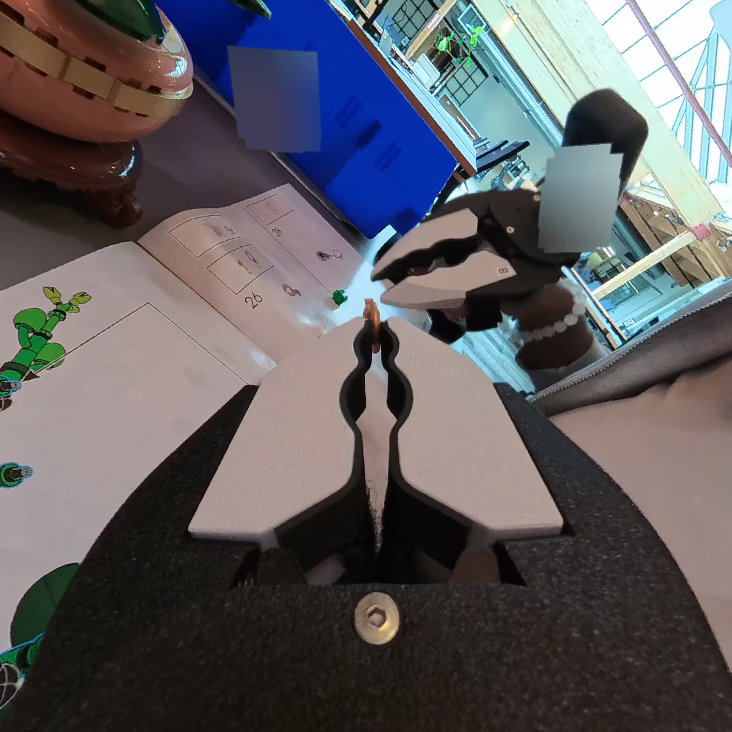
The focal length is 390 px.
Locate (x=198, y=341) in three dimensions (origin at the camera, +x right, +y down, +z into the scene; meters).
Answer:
(-0.071, -0.011, 0.167)

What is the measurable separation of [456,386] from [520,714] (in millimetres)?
60

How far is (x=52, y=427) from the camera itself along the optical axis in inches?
4.49

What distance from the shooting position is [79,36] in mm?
108

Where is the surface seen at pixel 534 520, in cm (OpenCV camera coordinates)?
(2.8, 2.5, 6.6)

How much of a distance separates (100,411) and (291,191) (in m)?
0.259

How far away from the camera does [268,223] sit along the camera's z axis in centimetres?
26.6

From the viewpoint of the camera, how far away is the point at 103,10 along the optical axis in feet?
0.294

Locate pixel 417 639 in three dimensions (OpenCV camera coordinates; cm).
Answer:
(0.6, 3.3, 4.9)

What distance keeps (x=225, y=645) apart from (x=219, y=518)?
0.021m

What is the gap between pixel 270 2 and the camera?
0.888 ft

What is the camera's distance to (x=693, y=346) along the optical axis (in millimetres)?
251

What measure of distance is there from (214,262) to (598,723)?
20.6 centimetres

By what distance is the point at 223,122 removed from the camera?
308 mm

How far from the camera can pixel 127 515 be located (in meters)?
0.069

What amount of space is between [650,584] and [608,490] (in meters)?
0.016

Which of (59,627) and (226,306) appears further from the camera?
(226,306)

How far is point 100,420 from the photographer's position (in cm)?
12.4
